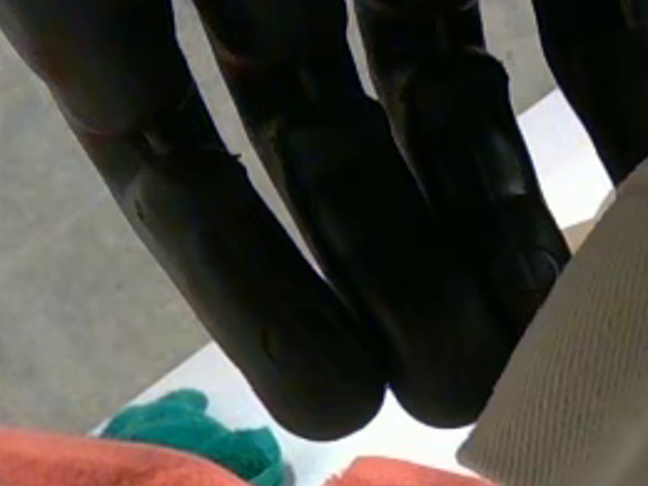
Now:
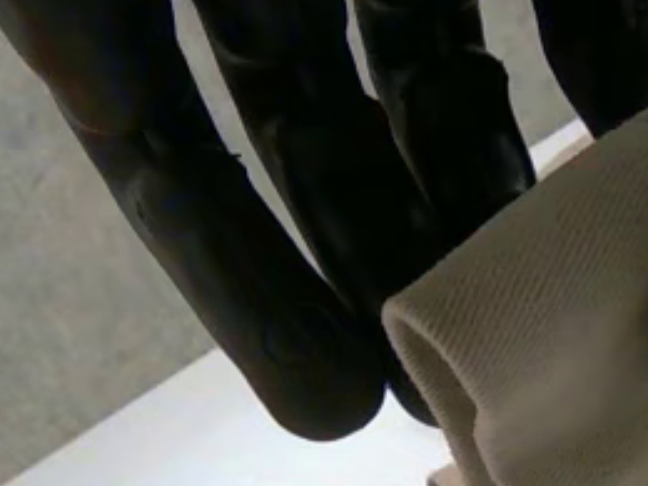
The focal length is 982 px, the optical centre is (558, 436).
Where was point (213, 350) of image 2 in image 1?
hidden
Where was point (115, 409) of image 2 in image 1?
hidden
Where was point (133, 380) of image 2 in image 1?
hidden
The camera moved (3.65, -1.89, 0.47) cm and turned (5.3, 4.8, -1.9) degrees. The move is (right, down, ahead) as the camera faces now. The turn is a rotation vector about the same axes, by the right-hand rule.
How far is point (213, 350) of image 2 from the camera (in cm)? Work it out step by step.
Match in image 1: hidden, so can't triangulate
Depth by eye: about 69.5 cm
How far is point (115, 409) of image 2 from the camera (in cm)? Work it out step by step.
Match in image 1: hidden, so can't triangulate
Depth by eye: about 68.0 cm
